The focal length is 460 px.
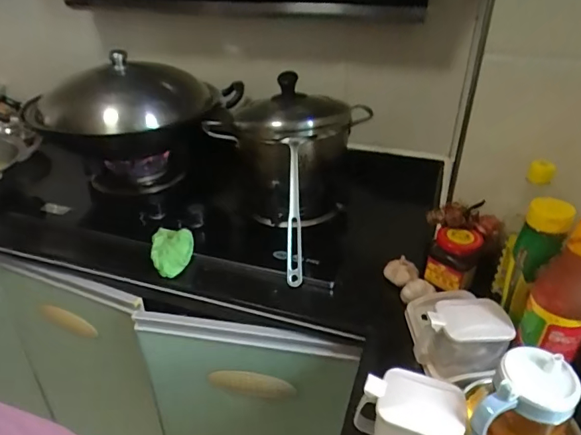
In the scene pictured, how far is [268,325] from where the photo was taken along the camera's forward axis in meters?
0.764

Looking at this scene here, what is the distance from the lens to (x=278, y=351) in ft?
2.541

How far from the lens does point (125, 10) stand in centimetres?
106.4

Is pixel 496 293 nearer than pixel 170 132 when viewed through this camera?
Yes

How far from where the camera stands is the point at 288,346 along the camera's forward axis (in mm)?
765

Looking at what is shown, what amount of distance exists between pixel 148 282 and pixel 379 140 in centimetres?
70.6

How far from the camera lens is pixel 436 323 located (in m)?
0.586

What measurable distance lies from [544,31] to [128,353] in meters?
0.904

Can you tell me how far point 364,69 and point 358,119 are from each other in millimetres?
212

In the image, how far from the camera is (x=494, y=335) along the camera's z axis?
571 mm

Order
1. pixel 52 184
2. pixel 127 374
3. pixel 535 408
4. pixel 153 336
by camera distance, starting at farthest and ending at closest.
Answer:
pixel 52 184 > pixel 127 374 > pixel 153 336 > pixel 535 408

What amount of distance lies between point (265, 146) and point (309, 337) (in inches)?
13.68

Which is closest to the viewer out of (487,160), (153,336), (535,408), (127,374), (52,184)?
(535,408)

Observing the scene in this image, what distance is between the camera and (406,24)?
1014 millimetres

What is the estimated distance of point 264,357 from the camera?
0.795m

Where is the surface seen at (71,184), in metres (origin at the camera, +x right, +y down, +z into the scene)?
(-0.519, -0.078, 1.081)

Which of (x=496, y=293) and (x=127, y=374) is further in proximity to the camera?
(x=127, y=374)

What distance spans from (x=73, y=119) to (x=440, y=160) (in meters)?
0.848

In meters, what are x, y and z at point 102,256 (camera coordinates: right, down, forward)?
(-0.358, 0.074, 0.867)

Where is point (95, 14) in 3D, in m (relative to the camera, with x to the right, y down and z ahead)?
(-0.483, -0.501, 1.126)

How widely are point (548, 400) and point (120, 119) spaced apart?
861mm

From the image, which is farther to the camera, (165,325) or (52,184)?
(52,184)

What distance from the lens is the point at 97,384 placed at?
3.197ft
